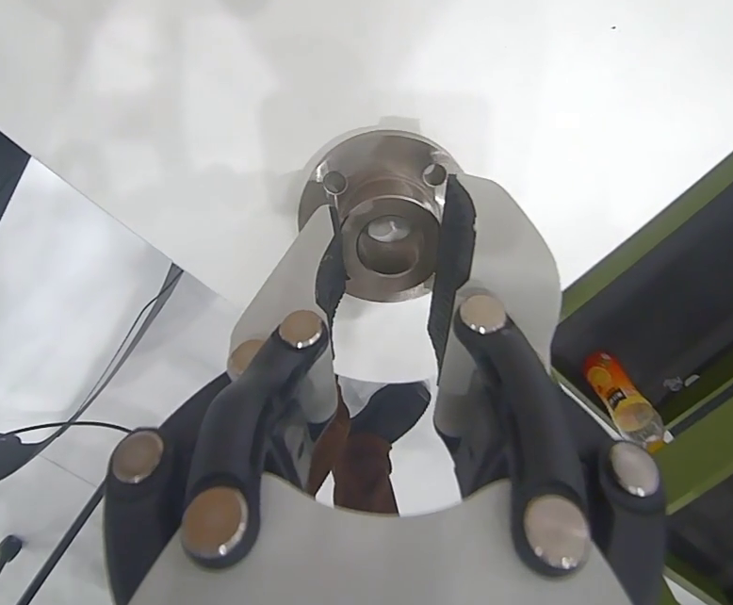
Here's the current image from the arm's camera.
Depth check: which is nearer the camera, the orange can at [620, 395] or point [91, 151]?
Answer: point [91, 151]
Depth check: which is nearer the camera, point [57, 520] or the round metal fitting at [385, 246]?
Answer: the round metal fitting at [385, 246]
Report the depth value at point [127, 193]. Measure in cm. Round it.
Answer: 14 cm
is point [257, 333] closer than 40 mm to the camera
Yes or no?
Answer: no
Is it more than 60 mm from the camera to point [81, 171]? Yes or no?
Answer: yes
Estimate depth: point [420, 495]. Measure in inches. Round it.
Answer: 48 in
